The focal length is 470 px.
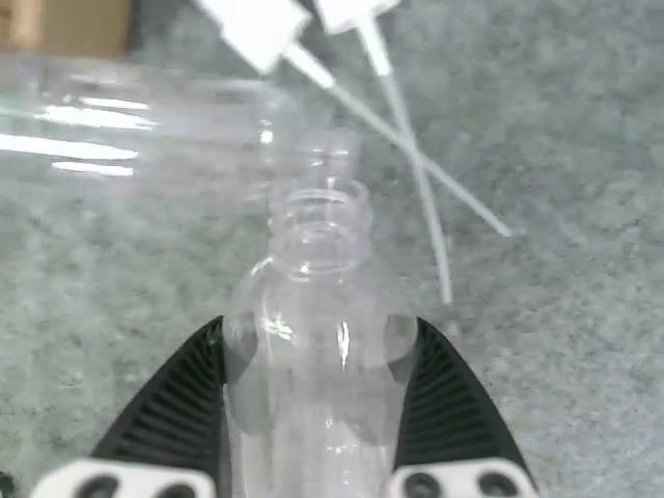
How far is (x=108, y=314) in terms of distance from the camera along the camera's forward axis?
19.2cm

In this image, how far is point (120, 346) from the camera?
0.197 m

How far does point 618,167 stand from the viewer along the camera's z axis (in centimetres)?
17.4

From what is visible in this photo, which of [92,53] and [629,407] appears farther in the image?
[629,407]

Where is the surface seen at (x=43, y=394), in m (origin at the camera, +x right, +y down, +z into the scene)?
(-0.130, 0.063, 0.204)

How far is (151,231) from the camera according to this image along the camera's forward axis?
180 mm

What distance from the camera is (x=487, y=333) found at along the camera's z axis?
199 millimetres

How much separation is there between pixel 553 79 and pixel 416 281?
0.088m

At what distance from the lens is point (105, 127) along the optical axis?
16.6 cm

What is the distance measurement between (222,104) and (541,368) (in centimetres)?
17.1

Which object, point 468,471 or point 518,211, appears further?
point 518,211

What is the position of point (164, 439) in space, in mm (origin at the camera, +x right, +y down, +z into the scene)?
(-33, 35, 86)

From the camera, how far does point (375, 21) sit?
6.10 inches

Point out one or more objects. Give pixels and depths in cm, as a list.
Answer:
- crosswise bottle (135,125): 16.6 cm

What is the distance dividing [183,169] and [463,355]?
13.8cm

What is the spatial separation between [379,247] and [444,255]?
2.6 cm

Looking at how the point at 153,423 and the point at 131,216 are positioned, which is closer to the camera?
the point at 153,423

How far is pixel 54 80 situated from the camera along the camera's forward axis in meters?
0.160
